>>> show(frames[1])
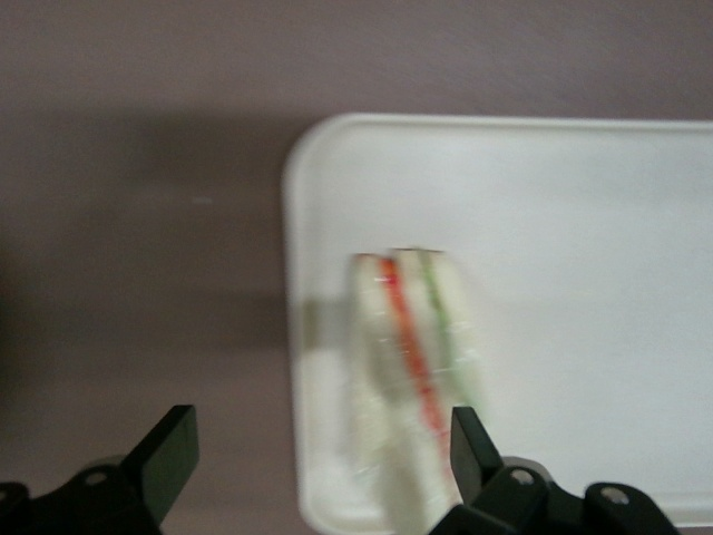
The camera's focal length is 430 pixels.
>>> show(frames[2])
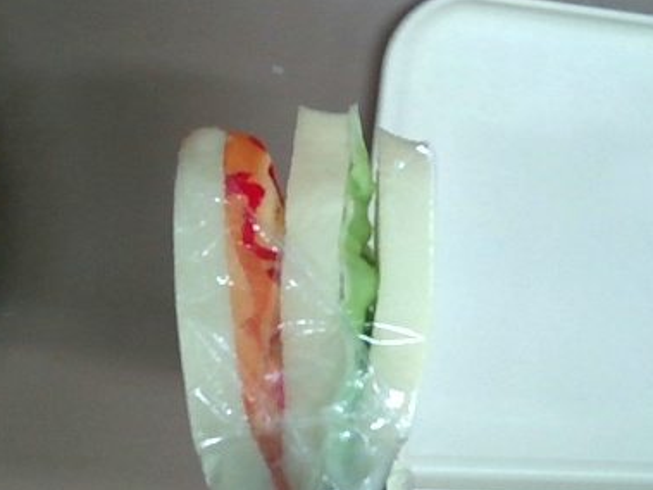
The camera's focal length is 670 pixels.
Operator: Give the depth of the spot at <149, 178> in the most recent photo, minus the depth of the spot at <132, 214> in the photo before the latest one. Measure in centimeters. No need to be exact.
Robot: 9
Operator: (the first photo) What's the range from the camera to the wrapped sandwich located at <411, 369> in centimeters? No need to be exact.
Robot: 22
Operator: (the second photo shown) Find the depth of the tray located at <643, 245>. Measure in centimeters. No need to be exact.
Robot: 33
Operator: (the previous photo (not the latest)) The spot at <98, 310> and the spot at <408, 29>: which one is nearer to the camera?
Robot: spot at <408, 29>
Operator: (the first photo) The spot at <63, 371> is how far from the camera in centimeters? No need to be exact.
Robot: 25
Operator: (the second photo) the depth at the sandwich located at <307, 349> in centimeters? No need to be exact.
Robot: 11
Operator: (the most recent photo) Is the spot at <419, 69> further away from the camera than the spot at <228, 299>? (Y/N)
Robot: Y
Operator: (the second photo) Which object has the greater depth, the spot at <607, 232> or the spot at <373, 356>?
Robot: spot at <607, 232>
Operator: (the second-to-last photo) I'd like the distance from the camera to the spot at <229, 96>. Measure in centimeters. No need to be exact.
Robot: 20
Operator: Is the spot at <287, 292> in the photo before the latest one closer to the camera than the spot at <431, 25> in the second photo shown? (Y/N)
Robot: Y
